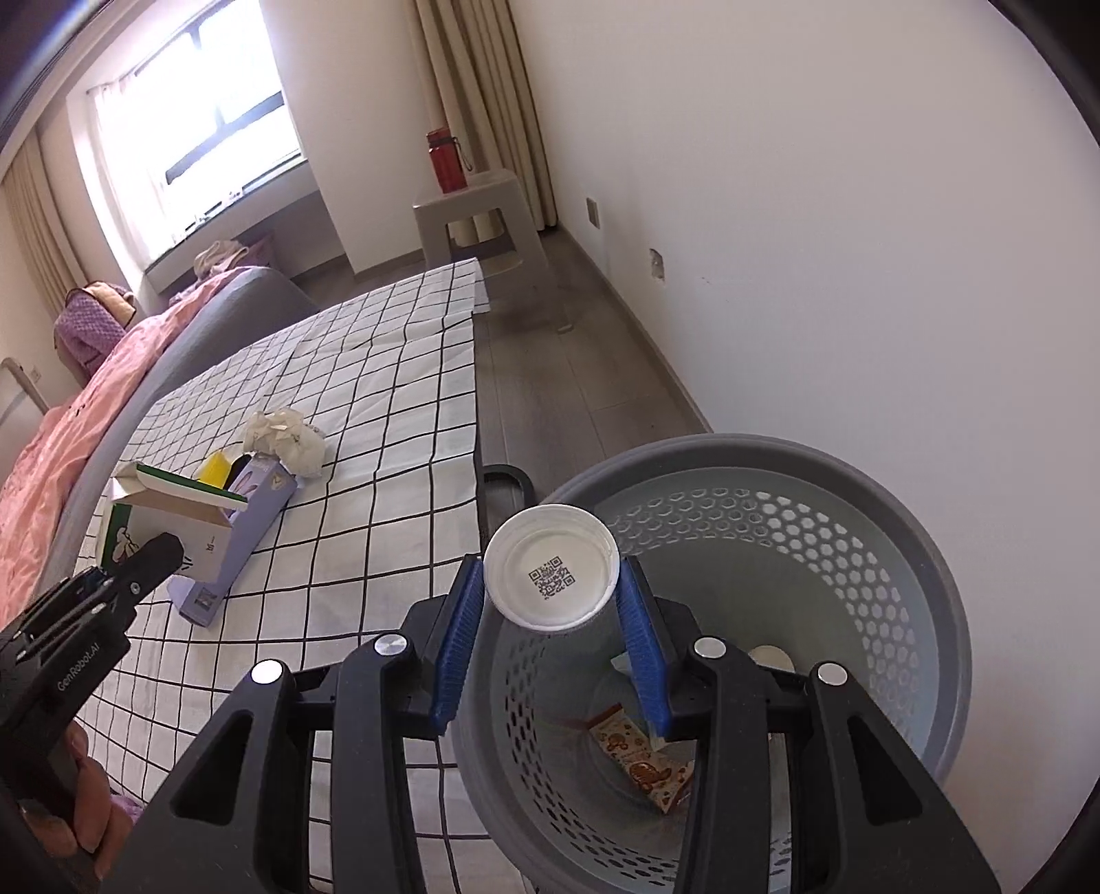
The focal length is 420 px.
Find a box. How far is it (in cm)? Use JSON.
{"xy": [265, 482], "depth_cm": 27.8}
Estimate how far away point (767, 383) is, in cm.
51.8
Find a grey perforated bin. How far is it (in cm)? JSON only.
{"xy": [781, 544], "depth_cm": 26.2}
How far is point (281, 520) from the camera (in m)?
0.288
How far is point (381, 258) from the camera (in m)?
1.853
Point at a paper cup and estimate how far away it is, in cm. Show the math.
Pixel: (551, 560)
Opposite edges: (551, 504), (551, 633)
Span in pixels = 633 - 504 = 129 px
True span ≈ 4.1 cm
Distance = focal length * true span / span in pixels = 420 * 4.1 / 129 = 13.3 cm
